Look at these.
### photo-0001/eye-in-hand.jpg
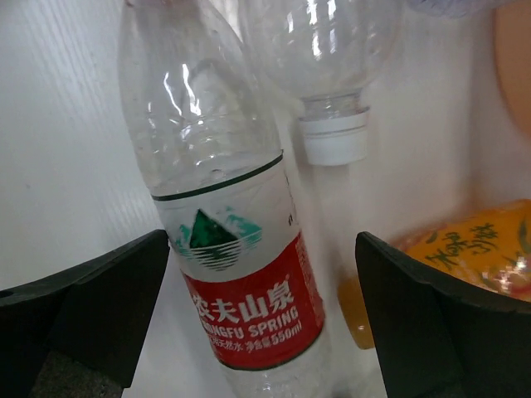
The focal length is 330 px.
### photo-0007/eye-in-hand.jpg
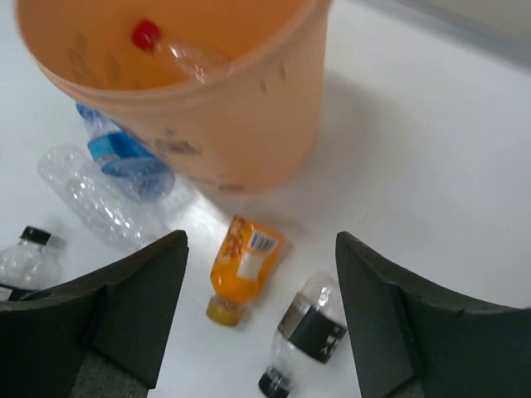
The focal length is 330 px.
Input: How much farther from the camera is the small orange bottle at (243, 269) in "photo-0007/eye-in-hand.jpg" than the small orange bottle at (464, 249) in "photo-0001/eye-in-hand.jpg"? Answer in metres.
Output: 0.173 metres
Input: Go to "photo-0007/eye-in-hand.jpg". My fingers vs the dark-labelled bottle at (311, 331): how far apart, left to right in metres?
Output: Right by 0.043 metres
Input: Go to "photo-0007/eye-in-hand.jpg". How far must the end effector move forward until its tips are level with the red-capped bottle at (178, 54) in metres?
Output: Approximately 0.279 metres
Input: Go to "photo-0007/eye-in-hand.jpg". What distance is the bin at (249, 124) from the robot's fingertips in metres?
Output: Approximately 0.125 metres
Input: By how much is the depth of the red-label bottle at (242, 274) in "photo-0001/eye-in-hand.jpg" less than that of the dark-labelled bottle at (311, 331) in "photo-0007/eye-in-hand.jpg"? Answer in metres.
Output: 0.179 metres
